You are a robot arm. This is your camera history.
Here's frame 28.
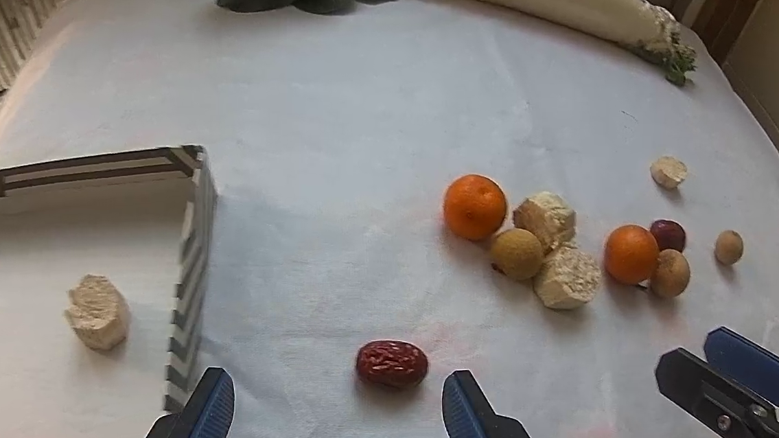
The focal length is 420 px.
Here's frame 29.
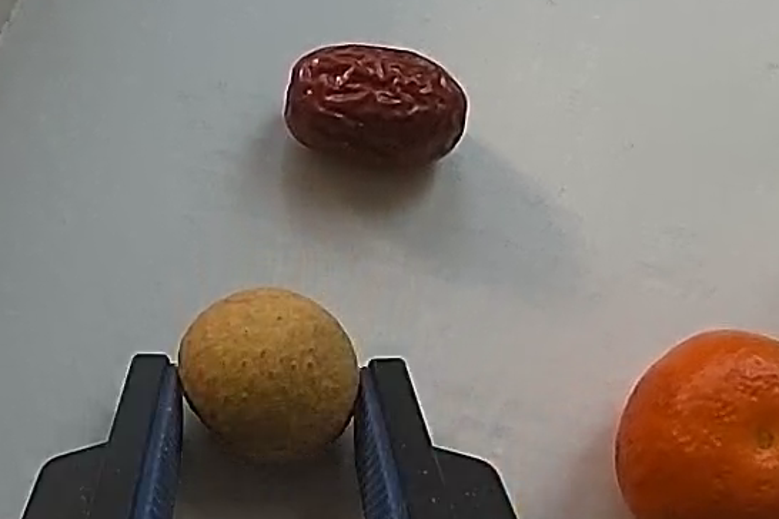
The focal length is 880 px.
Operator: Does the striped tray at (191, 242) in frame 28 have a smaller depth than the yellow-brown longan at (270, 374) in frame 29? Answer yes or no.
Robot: no
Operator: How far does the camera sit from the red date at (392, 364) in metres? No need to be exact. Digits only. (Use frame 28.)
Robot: 0.16
